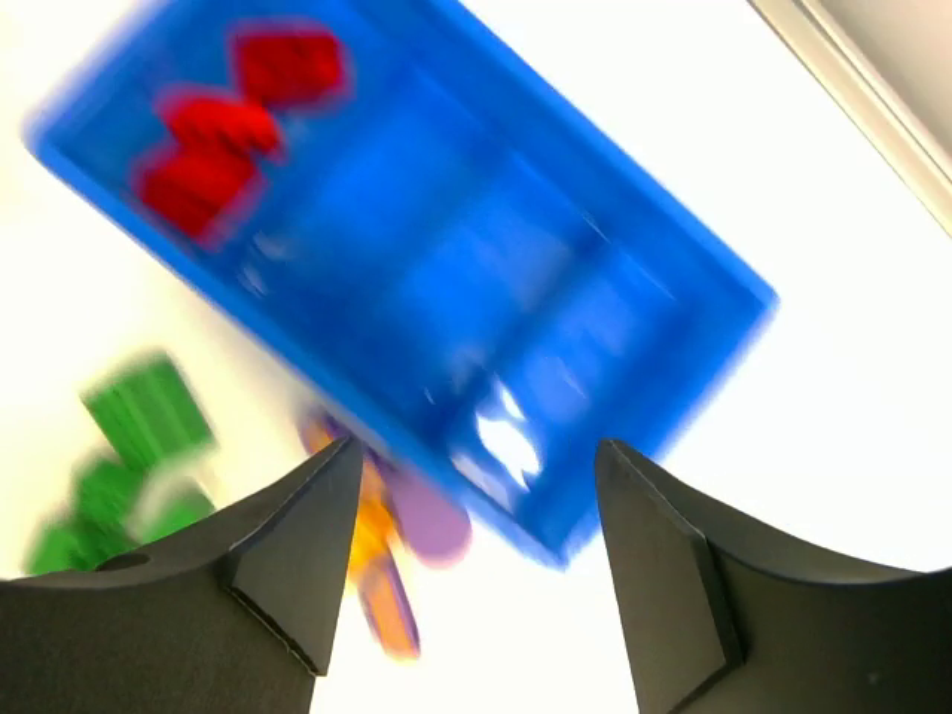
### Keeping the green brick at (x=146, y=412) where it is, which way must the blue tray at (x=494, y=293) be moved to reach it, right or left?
Left.

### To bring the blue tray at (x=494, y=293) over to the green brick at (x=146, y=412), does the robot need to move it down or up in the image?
Down.

